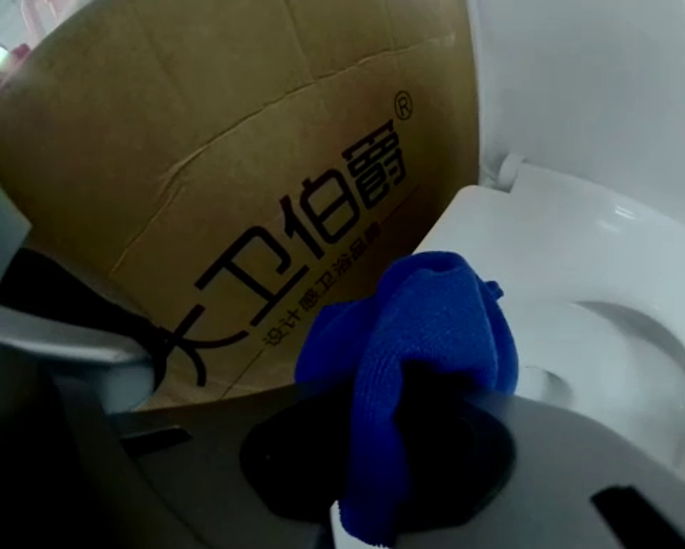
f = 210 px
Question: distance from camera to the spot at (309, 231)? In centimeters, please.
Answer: 21.3 cm.

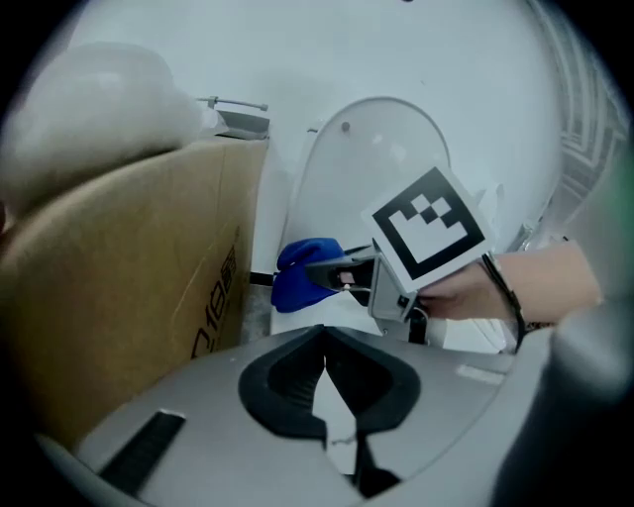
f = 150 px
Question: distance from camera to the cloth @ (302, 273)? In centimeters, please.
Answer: 20.7 cm.

